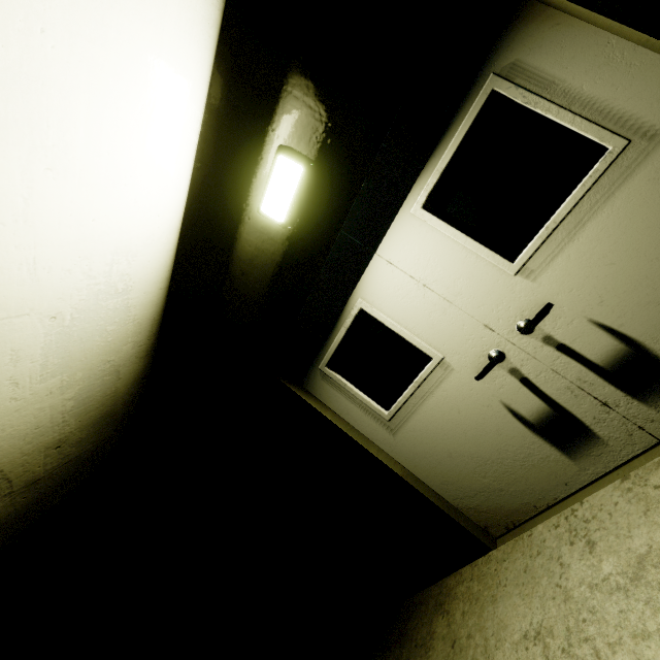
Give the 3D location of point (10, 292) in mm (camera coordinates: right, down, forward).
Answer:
(-1763, -208, 1823)

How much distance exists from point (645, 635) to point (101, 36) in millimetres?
3621

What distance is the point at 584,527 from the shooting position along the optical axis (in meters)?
2.11

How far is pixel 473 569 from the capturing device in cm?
281

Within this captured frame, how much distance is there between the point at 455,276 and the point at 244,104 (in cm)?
192

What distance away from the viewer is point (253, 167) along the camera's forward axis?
8.27 feet

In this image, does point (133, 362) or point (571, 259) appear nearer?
point (571, 259)

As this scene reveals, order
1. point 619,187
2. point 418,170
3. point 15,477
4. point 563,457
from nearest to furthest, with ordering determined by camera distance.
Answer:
point 619,187 < point 418,170 < point 563,457 < point 15,477

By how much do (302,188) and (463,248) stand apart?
1167 mm

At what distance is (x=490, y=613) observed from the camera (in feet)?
7.68

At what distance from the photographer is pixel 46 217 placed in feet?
5.72

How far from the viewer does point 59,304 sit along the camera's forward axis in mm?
2109

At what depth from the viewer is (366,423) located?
9.95 feet

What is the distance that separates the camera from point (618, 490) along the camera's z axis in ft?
6.79

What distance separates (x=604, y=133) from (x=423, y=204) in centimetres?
94

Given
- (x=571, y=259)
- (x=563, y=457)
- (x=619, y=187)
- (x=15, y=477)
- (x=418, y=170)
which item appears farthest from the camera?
(x=15, y=477)

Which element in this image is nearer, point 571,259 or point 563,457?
point 571,259

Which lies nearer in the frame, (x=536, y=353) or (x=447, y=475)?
(x=536, y=353)

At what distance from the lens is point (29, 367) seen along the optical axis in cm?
221

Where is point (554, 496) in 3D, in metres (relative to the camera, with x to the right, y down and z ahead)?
(1.68, 1.25, 2.47)

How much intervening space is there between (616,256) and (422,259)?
1060 millimetres

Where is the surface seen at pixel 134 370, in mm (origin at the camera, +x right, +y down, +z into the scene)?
(-1884, 393, 3182)

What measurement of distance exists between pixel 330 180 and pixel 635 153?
1.67 metres
